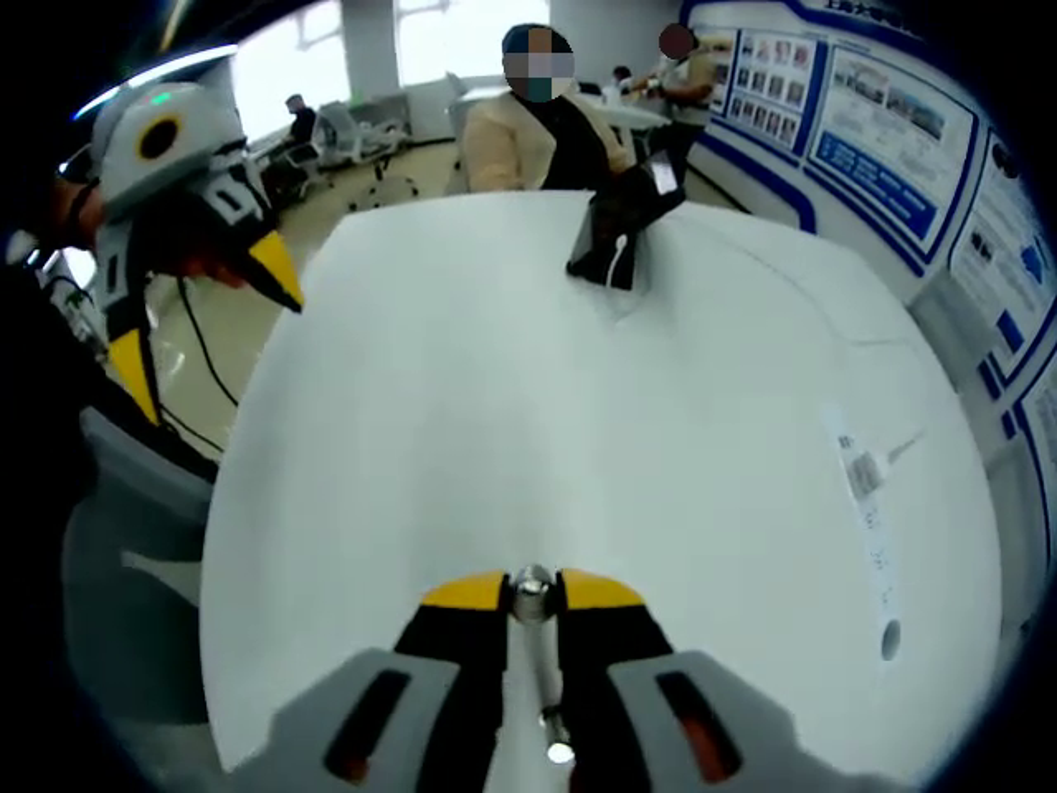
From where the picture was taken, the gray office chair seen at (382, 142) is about 163.9 cm away.
